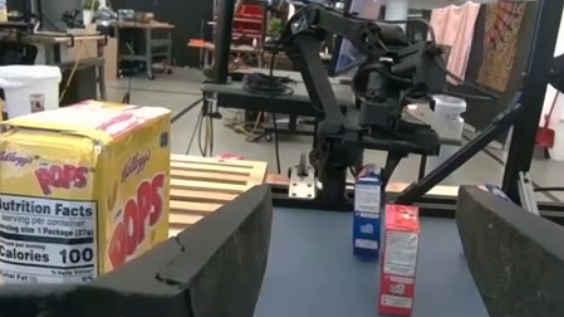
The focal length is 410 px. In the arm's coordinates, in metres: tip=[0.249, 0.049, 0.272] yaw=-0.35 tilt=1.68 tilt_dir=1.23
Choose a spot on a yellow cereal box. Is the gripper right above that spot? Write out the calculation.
Yellow cereal box: pixel (78, 165)
Where the gripper would land: below the picture
Error right in the picture ≈ -0.094 m
Error up in the picture ≈ 0.028 m
Picture right, in the arm's axes = (cos(yaw), sin(yaw)) = (cos(-0.35), sin(-0.35)) = (0.939, -0.343)
Picture up, in the arm's axes = (-sin(yaw), cos(yaw)) = (0.343, 0.939)
Move = error right × picture right + error up × picture up = -0.094 × (0.939, -0.343) + 0.028 × (0.343, 0.939) = (-0.079, 0.059) m
New position = tip + move = (0.249, 0.049) + (-0.079, 0.059) = (0.170, 0.108) m
Length of the move = √((-0.079)² + 0.059²) = 0.099 m
Lined up (within 0.02 m)? 0.099 ≥ 0.02, so no
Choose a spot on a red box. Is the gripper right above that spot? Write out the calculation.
Red box: pixel (402, 222)
Where the gripper would land: below the picture
Error right in the picture ≈ 0.089 m
Error up in the picture ≈ 0.343 m
Picture right, in the arm's axes = (cos(yaw), sin(yaw)) = (cos(-0.35), sin(-0.35)) = (0.939, -0.343)
Picture up, in the arm's axes = (-sin(yaw), cos(yaw)) = (0.343, 0.939)
Move = error right × picture right + error up × picture up = 0.089 × (0.939, -0.343) + 0.343 × (0.343, 0.939) = (0.201, 0.292) m
New position = tip + move = (0.249, 0.049) + (0.201, 0.292) = (0.450, 0.341) m
Length of the move = √(0.201² + 0.292²) = 0.354 m
Lined up (within 0.02 m)? 0.354 ≥ 0.02, so no
